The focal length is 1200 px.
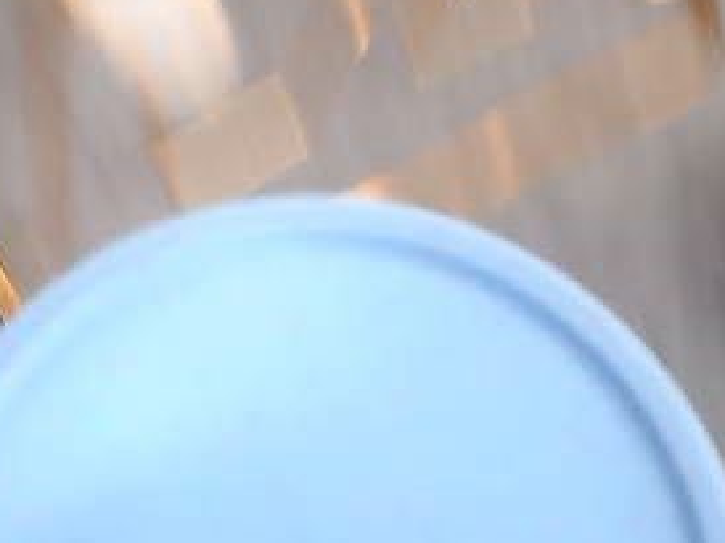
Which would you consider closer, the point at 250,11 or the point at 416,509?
the point at 416,509

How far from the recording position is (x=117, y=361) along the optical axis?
0.269ft

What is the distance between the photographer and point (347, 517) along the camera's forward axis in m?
0.08

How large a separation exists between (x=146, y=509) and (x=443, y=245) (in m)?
0.03

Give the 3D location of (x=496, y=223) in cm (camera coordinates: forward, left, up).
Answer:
(35.3, -3.9, 1.4)

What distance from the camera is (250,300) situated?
84 mm

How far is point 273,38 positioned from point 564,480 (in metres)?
0.29

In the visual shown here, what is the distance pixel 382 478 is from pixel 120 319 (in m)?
0.02

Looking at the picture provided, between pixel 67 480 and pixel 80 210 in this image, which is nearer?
pixel 67 480

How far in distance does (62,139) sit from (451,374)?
0.887 feet

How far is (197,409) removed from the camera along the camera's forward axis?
82 mm

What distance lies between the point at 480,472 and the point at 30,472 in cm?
3.0

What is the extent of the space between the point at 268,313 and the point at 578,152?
11.59 inches

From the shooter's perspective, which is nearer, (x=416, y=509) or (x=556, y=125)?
(x=416, y=509)

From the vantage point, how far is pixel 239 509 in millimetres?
80

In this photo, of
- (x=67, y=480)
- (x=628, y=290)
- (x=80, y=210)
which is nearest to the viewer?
(x=67, y=480)

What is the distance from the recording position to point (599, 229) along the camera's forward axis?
359mm

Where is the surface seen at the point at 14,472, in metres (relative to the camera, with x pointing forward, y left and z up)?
(0.079, 0.023, -0.013)

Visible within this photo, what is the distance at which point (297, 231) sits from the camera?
86 mm

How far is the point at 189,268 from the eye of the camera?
0.08m

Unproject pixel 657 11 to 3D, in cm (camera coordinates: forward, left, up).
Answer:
(38.9, -9.3, 8.2)

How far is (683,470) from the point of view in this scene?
0.272 feet

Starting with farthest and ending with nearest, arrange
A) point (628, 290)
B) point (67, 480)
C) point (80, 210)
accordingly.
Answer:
point (628, 290) > point (80, 210) > point (67, 480)
